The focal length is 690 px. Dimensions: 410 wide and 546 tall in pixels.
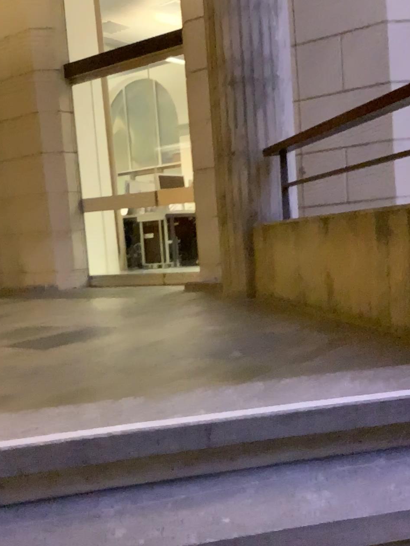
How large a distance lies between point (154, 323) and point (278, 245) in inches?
36.4

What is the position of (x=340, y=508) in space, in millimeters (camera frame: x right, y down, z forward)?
(291, 509, 1481)

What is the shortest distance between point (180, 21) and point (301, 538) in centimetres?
398

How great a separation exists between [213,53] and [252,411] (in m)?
3.36

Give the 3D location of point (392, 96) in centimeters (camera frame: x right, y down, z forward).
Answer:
(70, -66, 266)

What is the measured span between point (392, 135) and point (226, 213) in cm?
129

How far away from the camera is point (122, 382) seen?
2.18m

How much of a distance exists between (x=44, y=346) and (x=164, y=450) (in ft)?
4.85

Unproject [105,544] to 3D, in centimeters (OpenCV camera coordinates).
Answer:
(-20, 55, 138)

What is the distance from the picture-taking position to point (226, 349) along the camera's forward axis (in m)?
2.67

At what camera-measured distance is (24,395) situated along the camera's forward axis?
2.08 metres

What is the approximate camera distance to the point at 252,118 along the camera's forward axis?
440 cm

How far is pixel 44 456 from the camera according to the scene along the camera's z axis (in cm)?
162

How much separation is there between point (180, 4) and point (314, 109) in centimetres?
118

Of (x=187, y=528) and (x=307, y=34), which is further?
(x=307, y=34)

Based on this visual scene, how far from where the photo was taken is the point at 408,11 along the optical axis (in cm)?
480

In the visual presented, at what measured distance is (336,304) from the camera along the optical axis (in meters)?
3.24

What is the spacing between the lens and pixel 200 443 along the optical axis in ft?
5.64

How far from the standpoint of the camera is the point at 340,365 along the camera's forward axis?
2.23m
